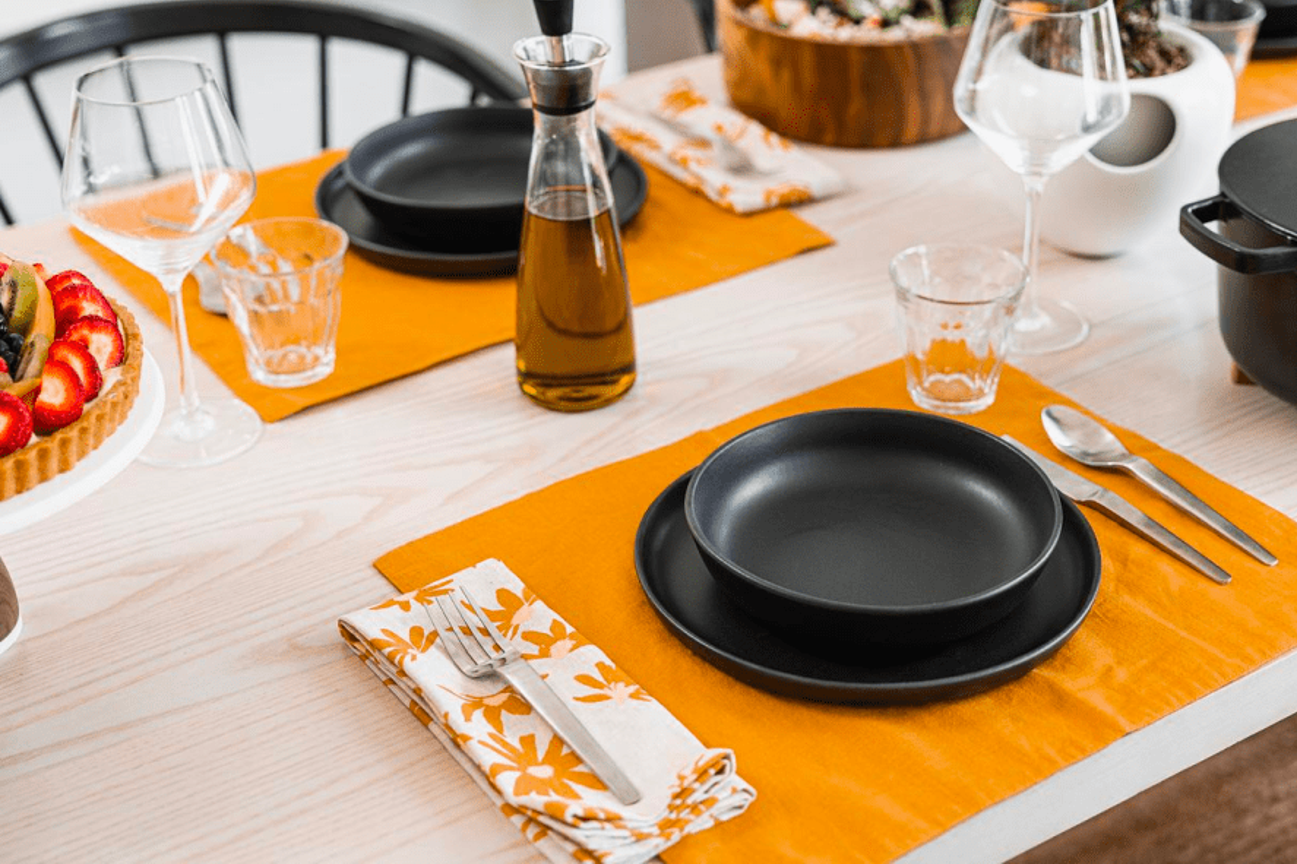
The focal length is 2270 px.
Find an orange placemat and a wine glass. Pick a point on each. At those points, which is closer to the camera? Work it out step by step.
Orange placemat: pixel (465, 304), depth ≈ 166.0 cm
Wine glass: pixel (164, 212), depth ≈ 143.4 cm
Depths: 143.4 < 166.0
Closer: wine glass
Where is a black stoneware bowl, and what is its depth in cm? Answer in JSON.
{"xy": [873, 527], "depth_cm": 137.0}
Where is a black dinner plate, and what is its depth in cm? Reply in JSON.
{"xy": [880, 665], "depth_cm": 126.5}
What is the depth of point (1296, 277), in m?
1.423
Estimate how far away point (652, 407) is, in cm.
153.8
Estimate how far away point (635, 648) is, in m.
1.297
